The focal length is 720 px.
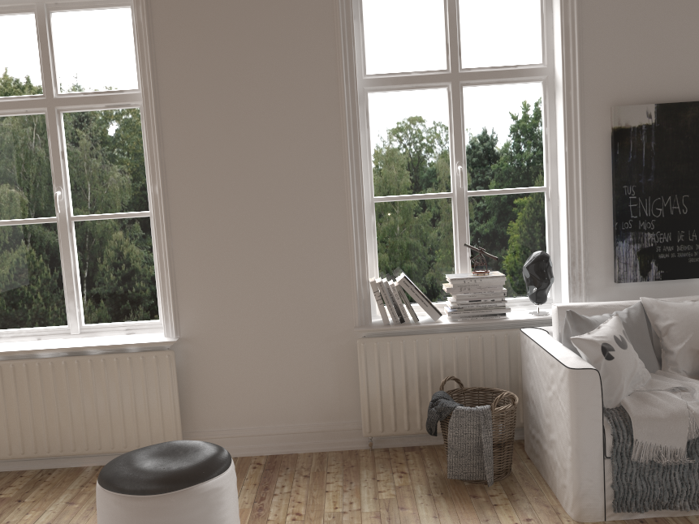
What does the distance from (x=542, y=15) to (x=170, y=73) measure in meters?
1.98

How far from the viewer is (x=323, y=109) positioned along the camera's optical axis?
370cm

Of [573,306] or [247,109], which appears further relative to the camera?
[247,109]

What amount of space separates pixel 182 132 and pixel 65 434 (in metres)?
1.70

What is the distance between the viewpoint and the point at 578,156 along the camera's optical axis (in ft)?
12.2

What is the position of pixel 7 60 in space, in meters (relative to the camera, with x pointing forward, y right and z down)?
(3.87, -1.83, -1.08)

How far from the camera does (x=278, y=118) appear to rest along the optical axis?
12.1 feet

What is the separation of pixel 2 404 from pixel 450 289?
2417 millimetres

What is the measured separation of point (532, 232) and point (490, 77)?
869 millimetres

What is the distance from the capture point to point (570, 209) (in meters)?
3.78

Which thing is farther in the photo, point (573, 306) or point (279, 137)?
point (279, 137)

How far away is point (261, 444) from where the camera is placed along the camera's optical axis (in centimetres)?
387

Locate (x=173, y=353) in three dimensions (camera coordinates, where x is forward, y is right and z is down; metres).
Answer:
(3.74, -0.92, 0.48)

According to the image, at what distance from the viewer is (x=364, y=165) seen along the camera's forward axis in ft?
12.8

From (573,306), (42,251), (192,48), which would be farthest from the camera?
(42,251)

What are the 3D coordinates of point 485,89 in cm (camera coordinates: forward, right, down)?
(389, 73, -93)

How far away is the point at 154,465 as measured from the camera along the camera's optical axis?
105 inches

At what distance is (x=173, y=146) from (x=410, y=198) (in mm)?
1283

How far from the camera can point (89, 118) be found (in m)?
3.90

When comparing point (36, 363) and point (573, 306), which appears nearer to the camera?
point (573, 306)

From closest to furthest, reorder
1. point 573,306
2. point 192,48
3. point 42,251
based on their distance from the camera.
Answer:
point 573,306 < point 192,48 < point 42,251

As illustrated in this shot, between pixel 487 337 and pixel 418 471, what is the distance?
2.55 feet

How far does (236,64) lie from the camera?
12.1 feet
